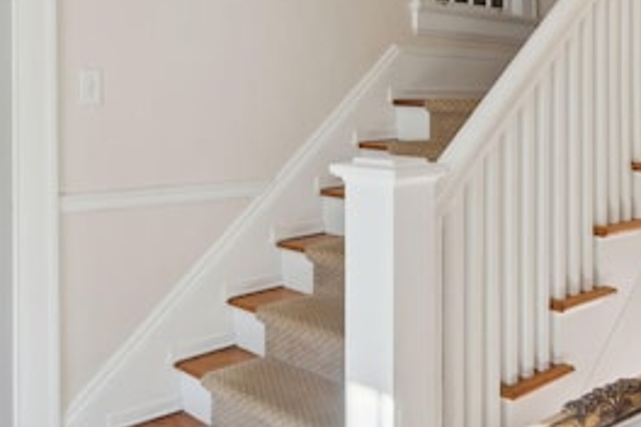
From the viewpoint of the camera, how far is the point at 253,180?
9.20 feet

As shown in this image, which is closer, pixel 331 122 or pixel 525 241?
pixel 525 241

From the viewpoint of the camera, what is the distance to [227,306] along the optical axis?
9.15 feet

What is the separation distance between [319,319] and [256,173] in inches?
23.1

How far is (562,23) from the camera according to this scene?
1966 mm

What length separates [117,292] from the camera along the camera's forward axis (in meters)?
2.50

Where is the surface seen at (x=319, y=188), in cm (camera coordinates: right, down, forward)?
(-1, -11, 303)

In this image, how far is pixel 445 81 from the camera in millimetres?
3483

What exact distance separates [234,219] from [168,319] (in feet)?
1.34

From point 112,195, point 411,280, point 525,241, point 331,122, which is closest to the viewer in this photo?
point 411,280

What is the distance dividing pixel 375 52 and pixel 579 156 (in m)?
1.26

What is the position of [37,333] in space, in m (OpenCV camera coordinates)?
(-0.83, 0.34, 2.30)

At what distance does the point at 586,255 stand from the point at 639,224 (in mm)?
256

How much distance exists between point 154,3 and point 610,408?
1816mm

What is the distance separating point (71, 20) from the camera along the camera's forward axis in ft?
7.41

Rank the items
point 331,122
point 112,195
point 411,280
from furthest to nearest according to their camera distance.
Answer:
point 331,122, point 112,195, point 411,280

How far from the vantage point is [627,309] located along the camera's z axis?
7.69ft

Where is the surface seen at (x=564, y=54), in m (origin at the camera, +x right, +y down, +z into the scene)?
(0.64, -0.42, 2.00)

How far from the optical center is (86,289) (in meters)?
2.42

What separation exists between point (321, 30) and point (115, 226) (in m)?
1.11

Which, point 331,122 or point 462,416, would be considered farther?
point 331,122

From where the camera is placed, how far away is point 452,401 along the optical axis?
5.90ft

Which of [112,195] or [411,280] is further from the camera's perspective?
[112,195]
